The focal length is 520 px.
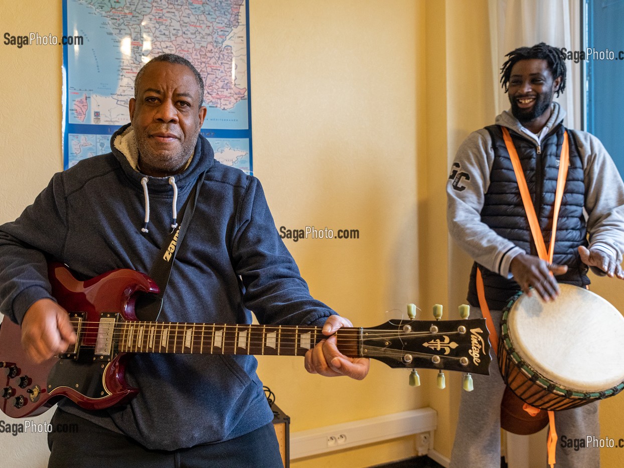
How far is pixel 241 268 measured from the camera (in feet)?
5.04

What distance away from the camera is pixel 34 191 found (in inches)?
83.7

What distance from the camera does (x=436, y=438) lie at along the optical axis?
2763 millimetres

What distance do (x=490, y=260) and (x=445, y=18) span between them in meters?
1.39

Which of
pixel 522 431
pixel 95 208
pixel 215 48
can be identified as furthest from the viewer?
pixel 215 48

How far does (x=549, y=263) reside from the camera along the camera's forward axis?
1900mm

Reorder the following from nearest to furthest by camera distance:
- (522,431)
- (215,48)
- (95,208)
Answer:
(95,208) < (522,431) < (215,48)

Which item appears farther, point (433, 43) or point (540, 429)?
point (433, 43)

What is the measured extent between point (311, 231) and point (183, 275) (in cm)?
113

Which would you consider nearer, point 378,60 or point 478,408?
point 478,408

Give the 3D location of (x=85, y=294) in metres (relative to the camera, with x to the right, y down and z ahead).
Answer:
(-0.63, 0.17, 1.47)

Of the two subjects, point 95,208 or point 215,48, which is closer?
point 95,208

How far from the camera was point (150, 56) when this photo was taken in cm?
225

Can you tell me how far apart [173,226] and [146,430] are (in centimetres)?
56

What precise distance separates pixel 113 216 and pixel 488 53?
2.09m

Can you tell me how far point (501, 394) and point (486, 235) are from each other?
0.63m

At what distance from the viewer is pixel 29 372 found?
146 cm

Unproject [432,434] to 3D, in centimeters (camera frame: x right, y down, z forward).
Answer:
(64, 107, 278)

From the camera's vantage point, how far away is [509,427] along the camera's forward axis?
201cm

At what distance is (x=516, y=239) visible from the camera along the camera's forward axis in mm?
2017

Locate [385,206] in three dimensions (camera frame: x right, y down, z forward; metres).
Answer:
(0.38, -0.14, 2.71)

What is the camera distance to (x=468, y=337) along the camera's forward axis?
111cm

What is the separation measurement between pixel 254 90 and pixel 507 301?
1.44m
